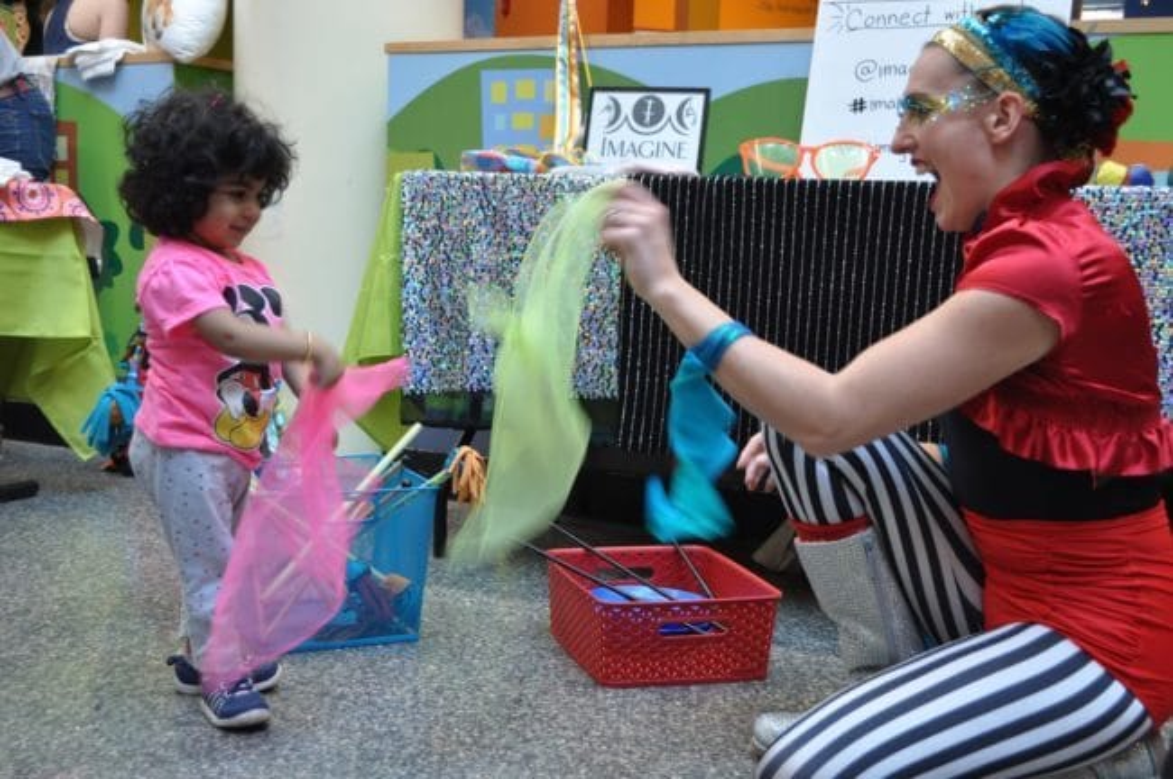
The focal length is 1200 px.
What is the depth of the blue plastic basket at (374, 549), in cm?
212.1
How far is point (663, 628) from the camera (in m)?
1.966
